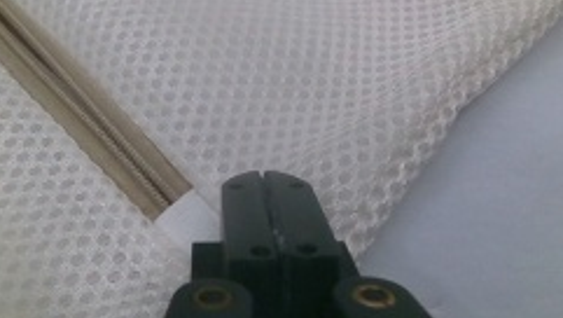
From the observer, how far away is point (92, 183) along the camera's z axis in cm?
9.3

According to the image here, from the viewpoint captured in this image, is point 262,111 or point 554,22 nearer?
point 262,111

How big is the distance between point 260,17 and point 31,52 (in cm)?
6.0

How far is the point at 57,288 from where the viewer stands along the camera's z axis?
3.22 inches

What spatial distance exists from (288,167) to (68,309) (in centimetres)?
4.9

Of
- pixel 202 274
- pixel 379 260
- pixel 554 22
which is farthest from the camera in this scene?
pixel 554 22

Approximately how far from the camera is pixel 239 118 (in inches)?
4.37

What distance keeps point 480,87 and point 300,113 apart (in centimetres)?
4.5

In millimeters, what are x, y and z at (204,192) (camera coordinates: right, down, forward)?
(-15, 7, 97)

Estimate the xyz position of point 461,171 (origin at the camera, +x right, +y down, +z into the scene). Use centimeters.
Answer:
(4.3, 0.3, 12.9)

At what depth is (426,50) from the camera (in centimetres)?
12.8

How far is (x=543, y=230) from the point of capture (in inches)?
4.77

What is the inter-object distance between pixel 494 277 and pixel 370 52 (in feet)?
0.192

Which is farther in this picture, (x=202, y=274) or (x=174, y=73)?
(x=174, y=73)

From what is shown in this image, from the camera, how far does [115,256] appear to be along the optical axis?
85 millimetres

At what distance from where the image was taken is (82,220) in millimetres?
88

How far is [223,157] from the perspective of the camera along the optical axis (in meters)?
0.103

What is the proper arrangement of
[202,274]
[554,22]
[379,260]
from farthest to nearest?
[554,22], [379,260], [202,274]

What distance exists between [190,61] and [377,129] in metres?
0.048

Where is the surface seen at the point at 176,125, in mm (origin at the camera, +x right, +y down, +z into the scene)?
(-23, -7, 107)

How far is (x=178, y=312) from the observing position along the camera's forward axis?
2.42 inches

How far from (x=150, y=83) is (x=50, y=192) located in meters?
0.037

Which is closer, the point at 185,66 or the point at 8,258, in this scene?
the point at 8,258
